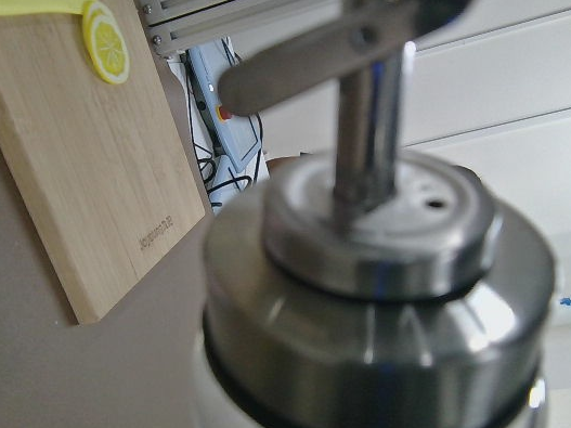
> the depth at the spot at (456, 285) (cm)?
14
> the depth at the spot at (482, 76) (cm)?
229
> the depth at the spot at (116, 305) (cm)?
41
> the depth at the spot at (144, 281) (cm)?
46
> the depth at the spot at (17, 247) (cm)?
32
> the depth at the spot at (410, 403) (cm)?
13
> What's the z-distance of the spot at (53, 302) from the camera (cm)?
34
